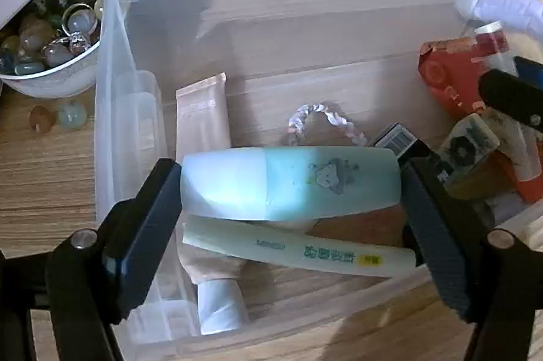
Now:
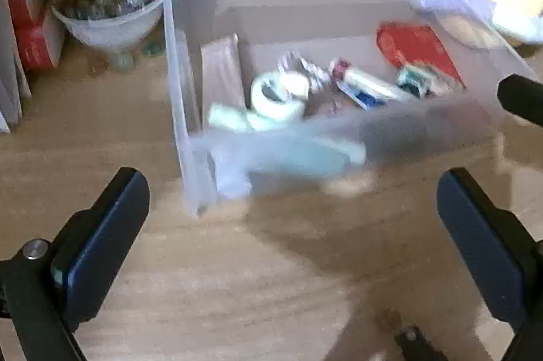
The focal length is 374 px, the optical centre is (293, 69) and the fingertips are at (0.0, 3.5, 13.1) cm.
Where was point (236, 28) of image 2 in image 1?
[228, 56]
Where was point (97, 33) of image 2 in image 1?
[30, 83]
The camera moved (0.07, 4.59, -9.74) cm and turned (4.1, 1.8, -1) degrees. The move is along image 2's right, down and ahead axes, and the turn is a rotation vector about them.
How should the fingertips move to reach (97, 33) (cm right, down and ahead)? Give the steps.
Match in image 1: (30, 83)
Lens distortion: too large to triangulate
Depth: about 26.0 cm
Right of the camera: about -15.2 cm
Down from the camera: about -2.8 cm
Offset = (right, down, depth) - fingertips = (-15.2, -2.8, 26.0) - (0.0, 3.5, 13.1) = (-15.2, -6.3, 12.9) cm
Is that point where the fingertips would close? no
